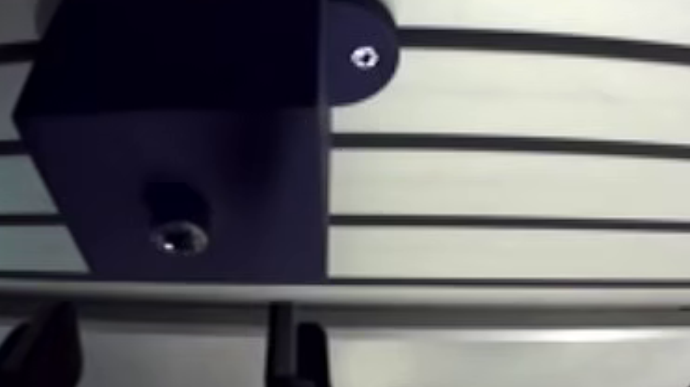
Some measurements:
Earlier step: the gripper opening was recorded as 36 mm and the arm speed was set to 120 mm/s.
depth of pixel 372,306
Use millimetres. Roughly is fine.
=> ~366 millimetres.
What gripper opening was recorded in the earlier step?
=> 36 mm
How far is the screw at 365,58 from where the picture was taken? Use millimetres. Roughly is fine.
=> ~222 millimetres.
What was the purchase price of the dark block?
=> The price of the dark block cannot be determined from the photo.
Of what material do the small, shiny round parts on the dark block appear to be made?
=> They appear to be made of metal.
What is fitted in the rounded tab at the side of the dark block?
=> A shiny fastener with a recessed head is set in the rounded tab.
